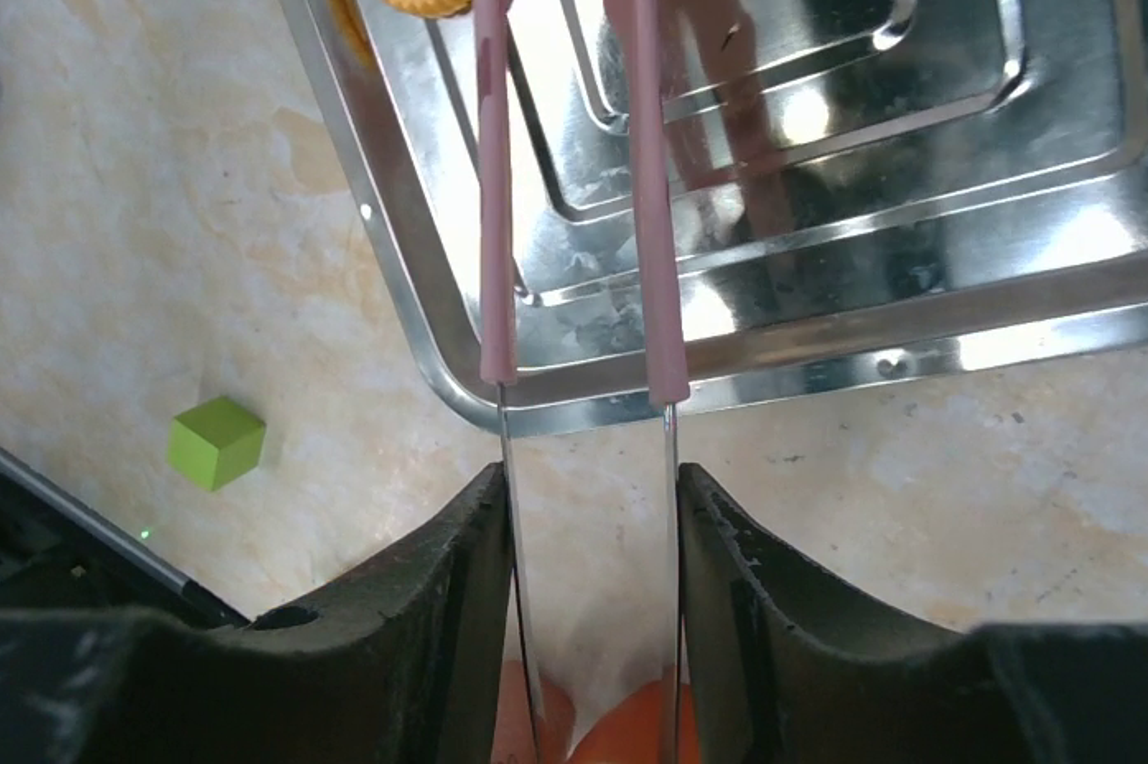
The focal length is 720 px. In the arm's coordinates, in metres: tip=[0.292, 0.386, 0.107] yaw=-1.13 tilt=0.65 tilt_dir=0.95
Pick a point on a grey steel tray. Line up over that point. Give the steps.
Grey steel tray: pixel (992, 172)
Going straight down, the gripper lands at: (692, 364)
Error right in the picture ≈ 0.076 m
Error up in the picture ≈ 0.060 m
Picture right, in the arm's axes = (cos(yaw), sin(yaw)) = (cos(-1.13), sin(-1.13)) = (0.427, -0.904)
Picture up, in the arm's axes = (-sin(yaw), cos(yaw)) = (0.904, 0.427)
Move = error right · picture right + error up · picture up = 0.076 · (0.427, -0.904) + 0.060 · (0.904, 0.427) = (0.087, -0.043) m
New position = tip + move = (0.292, 0.386) + (0.087, -0.043) = (0.379, 0.343) m
Length of the move = √(0.087² + (-0.043)²) = 0.097 m
Lined up to begin with (within 0.02 m)? 0.097 ≥ 0.02, so no
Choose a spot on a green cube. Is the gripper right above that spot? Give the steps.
Green cube: pixel (216, 430)
Going straight down, the gripper lands at: (692, 364)
Error right in the picture ≈ -0.194 m
Error up in the picture ≈ -0.046 m
Picture right, in the arm's axes = (cos(yaw), sin(yaw)) = (cos(-1.13), sin(-1.13)) = (0.427, -0.904)
Picture up, in the arm's axes = (-sin(yaw), cos(yaw)) = (0.904, 0.427)
Move = error right · picture right + error up · picture up = -0.194 · (0.427, -0.904) + (-0.046) · (0.904, 0.427) = (-0.124, 0.156) m
New position = tip + move = (0.292, 0.386) + (-0.124, 0.156) = (0.168, 0.542) m
Length of the move = √((-0.124)² + 0.156²) = 0.199 m
Lined up (within 0.02 m)? 0.199 ≥ 0.02, so no
